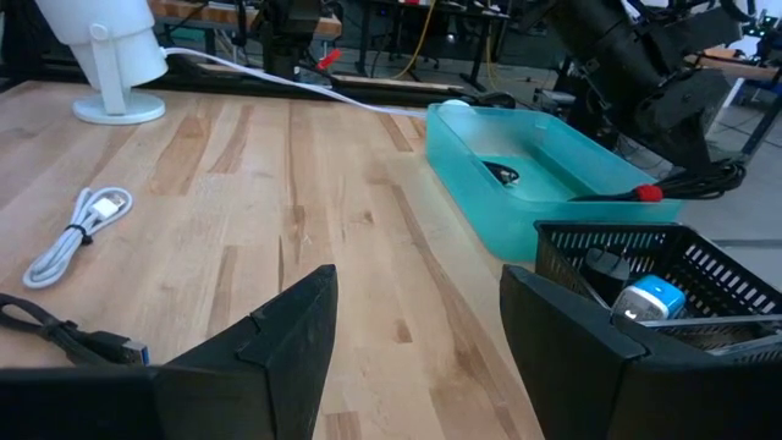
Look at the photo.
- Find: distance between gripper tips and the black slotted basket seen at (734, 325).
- 0.264 m, roughly.
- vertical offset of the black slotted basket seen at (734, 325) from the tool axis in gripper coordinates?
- Go 0.100 m down.
